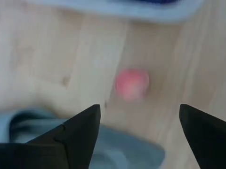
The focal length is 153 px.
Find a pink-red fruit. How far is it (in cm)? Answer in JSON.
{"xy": [132, 84], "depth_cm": 13.9}
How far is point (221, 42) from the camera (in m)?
0.14
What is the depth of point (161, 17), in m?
0.09
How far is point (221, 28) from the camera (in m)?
0.14
